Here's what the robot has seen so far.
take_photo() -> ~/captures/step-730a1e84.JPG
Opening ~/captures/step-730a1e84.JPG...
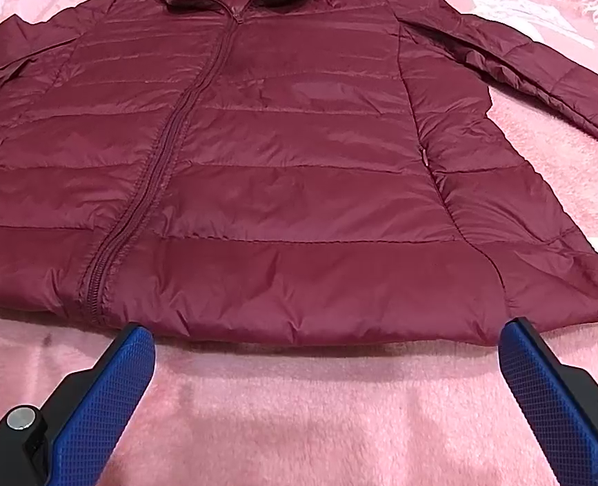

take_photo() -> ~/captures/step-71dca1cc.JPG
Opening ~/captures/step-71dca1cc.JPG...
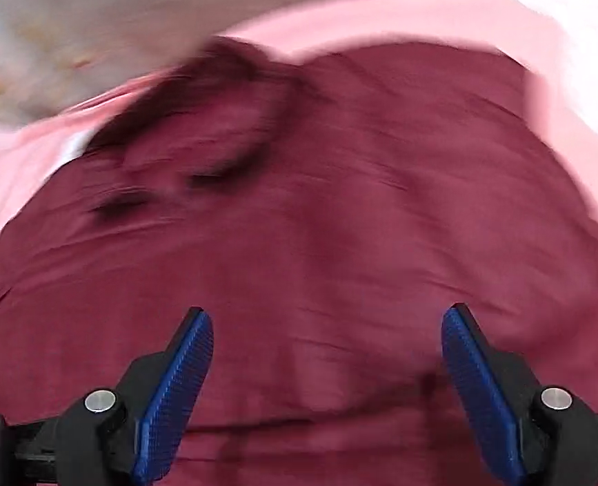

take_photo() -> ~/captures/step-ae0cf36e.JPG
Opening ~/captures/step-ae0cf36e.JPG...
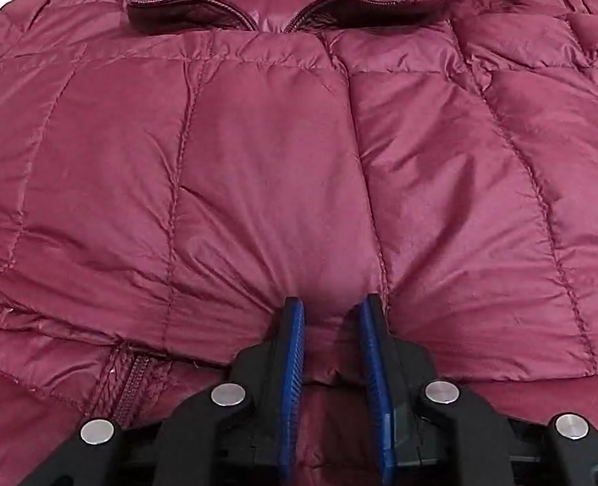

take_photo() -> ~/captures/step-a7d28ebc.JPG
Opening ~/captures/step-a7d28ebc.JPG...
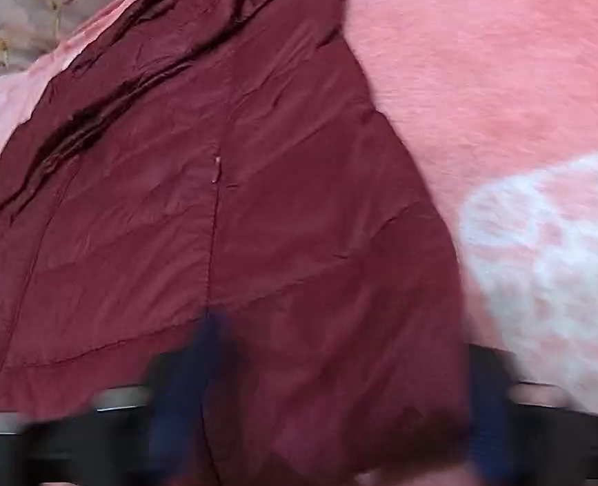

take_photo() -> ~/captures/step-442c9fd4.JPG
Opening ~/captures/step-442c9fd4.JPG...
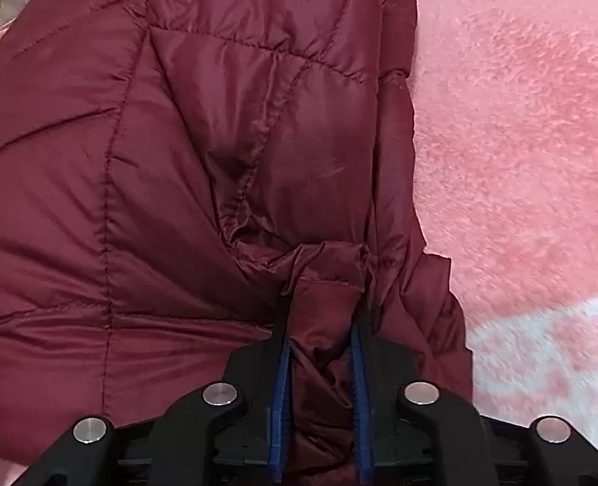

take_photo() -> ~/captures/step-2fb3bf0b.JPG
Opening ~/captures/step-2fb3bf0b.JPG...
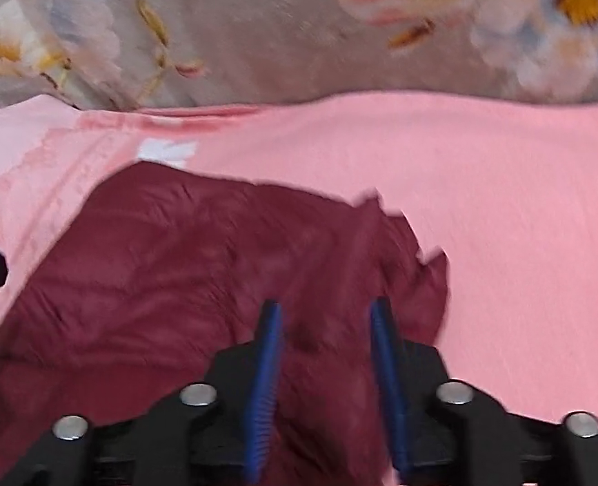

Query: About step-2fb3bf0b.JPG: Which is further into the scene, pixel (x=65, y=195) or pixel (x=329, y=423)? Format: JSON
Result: {"answer": "pixel (x=65, y=195)"}
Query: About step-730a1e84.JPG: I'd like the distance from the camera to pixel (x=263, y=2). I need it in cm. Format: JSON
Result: {"answer_cm": 46.6}
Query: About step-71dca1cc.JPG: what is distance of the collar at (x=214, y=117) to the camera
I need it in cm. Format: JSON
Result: {"answer_cm": 34.6}
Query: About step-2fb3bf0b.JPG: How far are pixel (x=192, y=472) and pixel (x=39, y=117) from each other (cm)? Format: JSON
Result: {"answer_cm": 59.9}
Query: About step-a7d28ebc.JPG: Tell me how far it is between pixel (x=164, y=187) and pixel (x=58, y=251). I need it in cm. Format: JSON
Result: {"answer_cm": 9.7}
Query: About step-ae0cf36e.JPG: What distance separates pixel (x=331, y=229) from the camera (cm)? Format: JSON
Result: {"answer_cm": 12.6}
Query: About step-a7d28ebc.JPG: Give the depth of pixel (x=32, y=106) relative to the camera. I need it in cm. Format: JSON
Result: {"answer_cm": 59.0}
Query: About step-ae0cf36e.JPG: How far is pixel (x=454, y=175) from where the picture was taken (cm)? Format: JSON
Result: {"answer_cm": 13.4}
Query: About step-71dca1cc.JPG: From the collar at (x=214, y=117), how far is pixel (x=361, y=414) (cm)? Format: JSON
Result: {"answer_cm": 27.4}
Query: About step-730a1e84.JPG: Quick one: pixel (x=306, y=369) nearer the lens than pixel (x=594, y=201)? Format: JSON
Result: {"answer": true}
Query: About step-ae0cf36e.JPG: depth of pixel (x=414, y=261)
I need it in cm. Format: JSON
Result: {"answer_cm": 11.8}
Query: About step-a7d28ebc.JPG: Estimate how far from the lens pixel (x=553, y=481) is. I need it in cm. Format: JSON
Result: {"answer_cm": 5.1}
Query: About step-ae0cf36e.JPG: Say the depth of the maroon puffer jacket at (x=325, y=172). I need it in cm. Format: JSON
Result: {"answer_cm": 13.5}
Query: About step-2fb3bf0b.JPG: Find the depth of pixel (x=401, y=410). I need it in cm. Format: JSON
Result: {"answer_cm": 7.6}
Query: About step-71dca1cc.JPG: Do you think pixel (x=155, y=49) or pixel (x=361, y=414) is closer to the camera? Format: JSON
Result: {"answer": "pixel (x=361, y=414)"}
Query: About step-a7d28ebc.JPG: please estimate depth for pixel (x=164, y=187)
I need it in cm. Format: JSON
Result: {"answer_cm": 20.9}
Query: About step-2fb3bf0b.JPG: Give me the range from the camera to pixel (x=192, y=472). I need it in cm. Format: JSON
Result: {"answer_cm": 6.4}
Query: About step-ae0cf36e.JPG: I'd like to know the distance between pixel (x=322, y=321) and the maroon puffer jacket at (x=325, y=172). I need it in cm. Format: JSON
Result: {"answer_cm": 4.9}
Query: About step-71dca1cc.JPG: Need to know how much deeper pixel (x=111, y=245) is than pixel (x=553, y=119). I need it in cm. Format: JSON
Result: {"answer_cm": 10.0}
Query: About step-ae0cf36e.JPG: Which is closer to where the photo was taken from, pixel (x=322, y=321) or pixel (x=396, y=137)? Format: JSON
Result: {"answer": "pixel (x=322, y=321)"}
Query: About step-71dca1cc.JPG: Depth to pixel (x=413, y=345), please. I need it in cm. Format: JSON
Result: {"answer_cm": 16.4}
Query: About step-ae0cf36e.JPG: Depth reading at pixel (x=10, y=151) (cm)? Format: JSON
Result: {"answer_cm": 15.7}
